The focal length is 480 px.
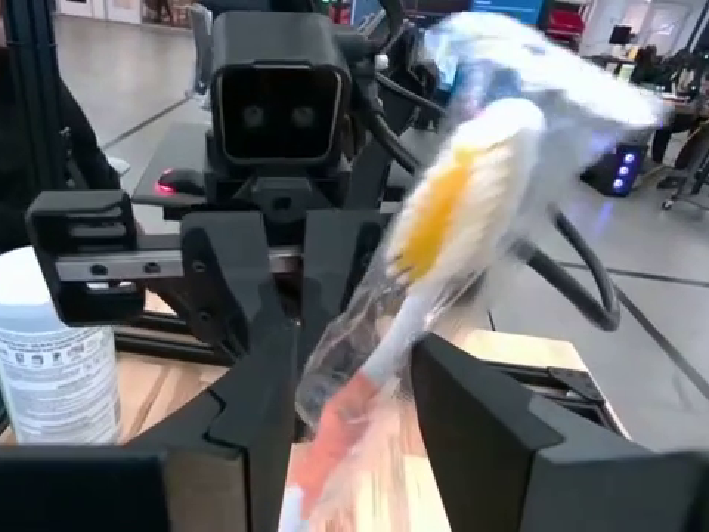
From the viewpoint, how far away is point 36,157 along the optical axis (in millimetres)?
499

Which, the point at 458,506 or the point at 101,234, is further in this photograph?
the point at 101,234

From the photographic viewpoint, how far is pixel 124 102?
409.7 centimetres

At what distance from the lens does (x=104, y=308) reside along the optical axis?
0.191 metres

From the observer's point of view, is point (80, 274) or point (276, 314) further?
point (80, 274)

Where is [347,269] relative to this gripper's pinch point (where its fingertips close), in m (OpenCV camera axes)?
(-0.003, -0.018, 0.058)

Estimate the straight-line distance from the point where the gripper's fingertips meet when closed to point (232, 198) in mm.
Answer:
100

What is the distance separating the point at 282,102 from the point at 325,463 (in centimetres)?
12.1

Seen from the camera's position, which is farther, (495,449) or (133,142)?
(133,142)

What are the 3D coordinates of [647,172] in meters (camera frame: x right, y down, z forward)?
(2.769, -0.891, 4.816)

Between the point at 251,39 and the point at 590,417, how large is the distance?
69.1 cm

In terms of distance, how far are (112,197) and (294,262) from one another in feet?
0.237

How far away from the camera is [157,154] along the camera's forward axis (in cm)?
109.6

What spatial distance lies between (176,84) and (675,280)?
4606 millimetres

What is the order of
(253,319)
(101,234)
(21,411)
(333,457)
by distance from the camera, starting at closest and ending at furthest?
(333,457) < (253,319) < (101,234) < (21,411)

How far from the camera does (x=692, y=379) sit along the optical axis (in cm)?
236.6

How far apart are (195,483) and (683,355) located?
3018mm

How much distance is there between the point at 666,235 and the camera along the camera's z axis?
3.981 metres

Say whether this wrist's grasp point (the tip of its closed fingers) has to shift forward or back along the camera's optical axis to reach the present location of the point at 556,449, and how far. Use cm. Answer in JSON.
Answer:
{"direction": "back", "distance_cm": 5.0}

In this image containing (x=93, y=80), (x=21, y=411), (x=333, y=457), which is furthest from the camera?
(x=93, y=80)

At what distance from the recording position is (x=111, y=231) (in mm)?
173

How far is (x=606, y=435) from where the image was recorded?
0.064m

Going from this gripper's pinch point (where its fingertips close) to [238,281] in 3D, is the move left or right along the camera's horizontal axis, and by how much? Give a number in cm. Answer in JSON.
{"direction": "left", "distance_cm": 3.9}

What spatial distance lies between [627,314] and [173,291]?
308.9 cm

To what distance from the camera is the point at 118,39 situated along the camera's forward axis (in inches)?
201.65

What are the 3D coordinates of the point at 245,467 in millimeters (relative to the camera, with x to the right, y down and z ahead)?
(-14, 25, 59)

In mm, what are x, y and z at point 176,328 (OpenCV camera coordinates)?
(-260, 92, 677)
